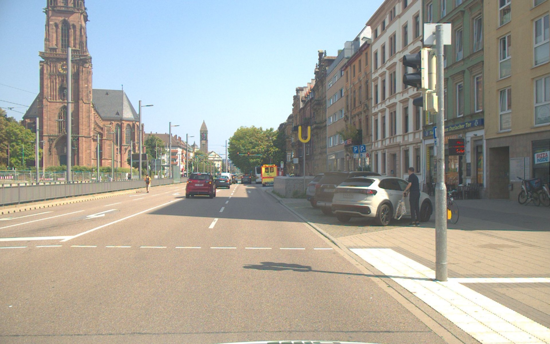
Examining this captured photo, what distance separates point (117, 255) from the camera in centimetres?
839

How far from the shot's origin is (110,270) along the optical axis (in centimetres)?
710

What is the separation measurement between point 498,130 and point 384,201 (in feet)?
47.3

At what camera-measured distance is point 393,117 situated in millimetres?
42586

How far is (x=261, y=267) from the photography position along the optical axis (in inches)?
295

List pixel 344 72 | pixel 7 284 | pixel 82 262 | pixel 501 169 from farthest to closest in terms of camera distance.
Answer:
pixel 344 72
pixel 501 169
pixel 82 262
pixel 7 284

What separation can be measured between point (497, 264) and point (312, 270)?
10.8 feet

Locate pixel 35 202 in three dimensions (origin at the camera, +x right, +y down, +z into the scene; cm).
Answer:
(-1231, 159, 2333)

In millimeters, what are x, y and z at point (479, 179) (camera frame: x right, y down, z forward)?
(12157, 625, 28134)

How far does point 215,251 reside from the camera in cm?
907

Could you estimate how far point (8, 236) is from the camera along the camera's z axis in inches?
437

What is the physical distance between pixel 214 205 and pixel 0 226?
9743 millimetres

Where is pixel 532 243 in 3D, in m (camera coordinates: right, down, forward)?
(5.83, 1.64, 10.64)

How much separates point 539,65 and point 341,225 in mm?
14287

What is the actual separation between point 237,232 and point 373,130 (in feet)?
129

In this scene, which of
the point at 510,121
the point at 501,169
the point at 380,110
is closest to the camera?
the point at 510,121

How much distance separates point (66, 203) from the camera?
1025 inches

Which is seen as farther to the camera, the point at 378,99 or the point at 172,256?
the point at 378,99

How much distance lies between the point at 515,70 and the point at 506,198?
646 centimetres

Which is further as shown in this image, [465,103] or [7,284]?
[465,103]

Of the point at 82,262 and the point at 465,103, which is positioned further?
the point at 465,103

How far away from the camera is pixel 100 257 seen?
8.03 metres

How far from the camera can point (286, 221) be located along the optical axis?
1510 centimetres
